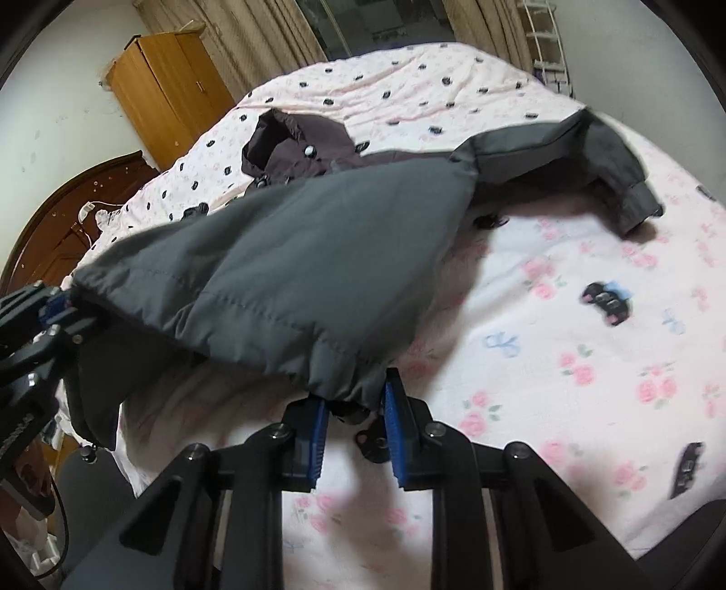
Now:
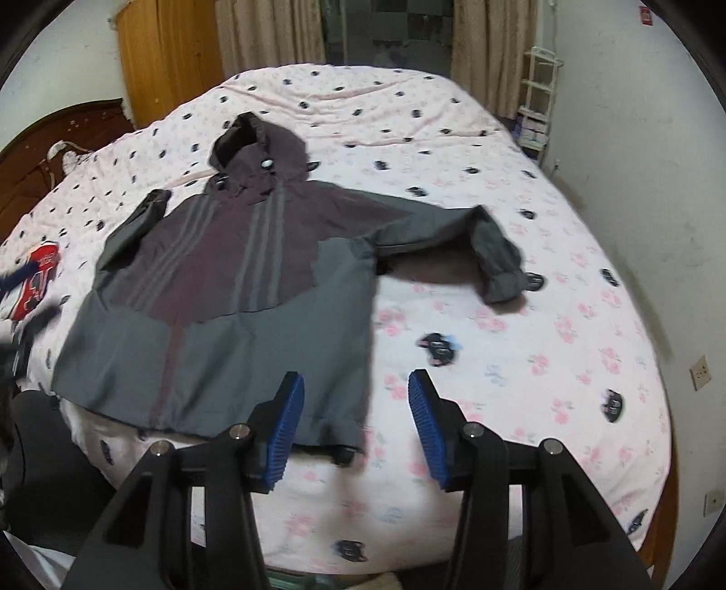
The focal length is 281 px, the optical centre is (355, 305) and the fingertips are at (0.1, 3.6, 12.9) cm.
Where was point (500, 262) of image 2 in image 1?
[631, 172]
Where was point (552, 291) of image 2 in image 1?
[673, 213]
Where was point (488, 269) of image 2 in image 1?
[618, 184]
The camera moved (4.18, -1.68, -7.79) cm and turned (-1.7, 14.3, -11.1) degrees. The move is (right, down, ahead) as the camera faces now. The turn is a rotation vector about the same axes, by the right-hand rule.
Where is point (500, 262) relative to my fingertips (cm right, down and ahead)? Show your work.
In image 1: (631, 172)
Lens distortion: too large to triangulate
Depth by eye ~ 22.2 cm
Right of the camera ~ 12.8 cm
Down from the camera ~ -3.8 cm
Offset = (right, down, depth) - fingertips = (12.8, -3.8, 22.2) - (0.1, 3.6, 12.9) = (12.7, -7.4, 9.3) cm
If I closed now, would that point be between the fingertips? no
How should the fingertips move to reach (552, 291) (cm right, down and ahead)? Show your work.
In image 1: (673, 213)
Lens distortion: too large to triangulate
Depth by eye ~ 25.1 cm
Right of the camera ~ 21.5 cm
Down from the camera ~ -1.6 cm
Offset = (right, down, depth) - fingertips = (21.5, -1.6, 25.1) - (0.1, 3.6, 12.9) = (21.4, -5.2, 12.2) cm
If I closed now, would that point be between the fingertips? no
